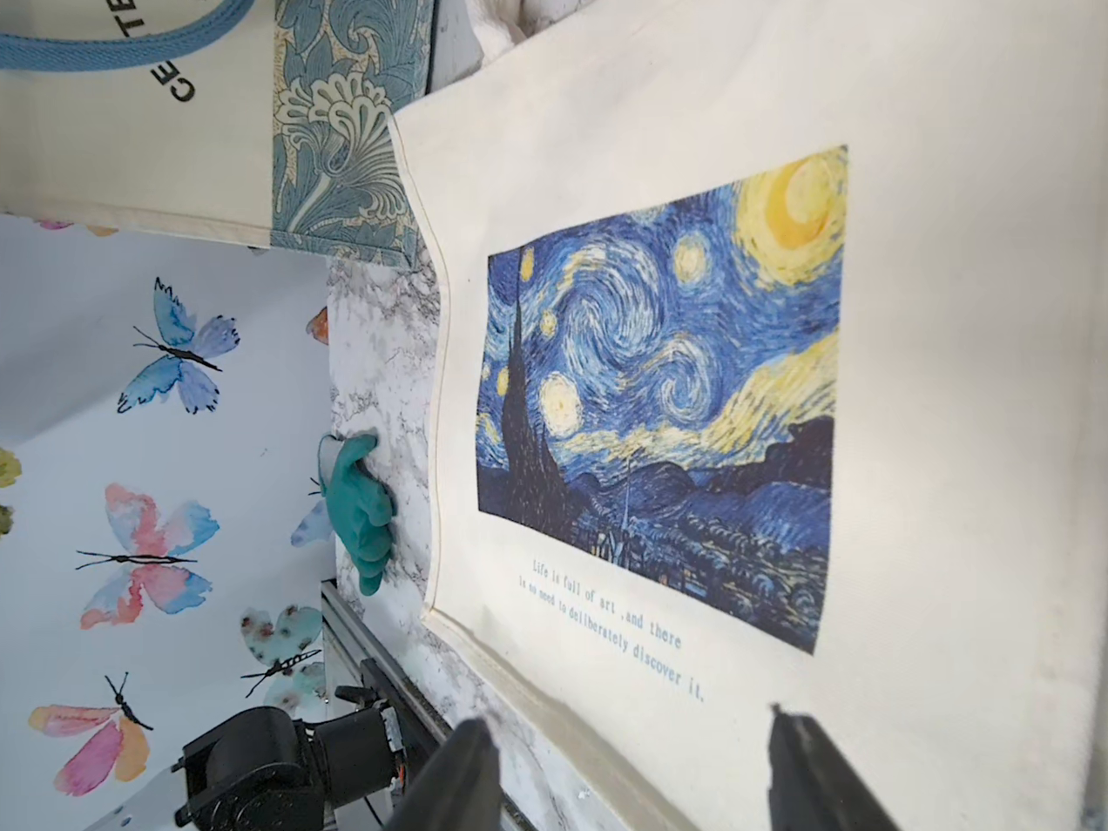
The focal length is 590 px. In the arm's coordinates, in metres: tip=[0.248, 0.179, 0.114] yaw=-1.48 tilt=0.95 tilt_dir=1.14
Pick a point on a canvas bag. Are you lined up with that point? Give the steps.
Canvas bag: at (954, 357)
Where the gripper would land if it went straight down: (916, 612)
Gap right in the picture ≈ 0.008 m
Gap up in the picture ≈ 0.066 m
Picture right, in the arm's axes = (cos(yaw), sin(yaw)) = (cos(-1.48), sin(-1.48)) = (0.091, -0.996)
Picture up, in the arm's axes = (-sin(yaw), cos(yaw)) = (0.996, 0.091)
Move = gap right × picture right + gap up × picture up = 0.008 × (0.091, -0.996) + 0.066 × (0.996, 0.091) = (0.066, -0.002) m
Target = tip + move = (0.248, 0.179) + (0.066, -0.002) = (0.314, 0.177) m
Length of the move = √(0.066² + (-0.002)²) = 0.066 m
Lined up (within 0.02 m)? 0.066 ≥ 0.02, so no
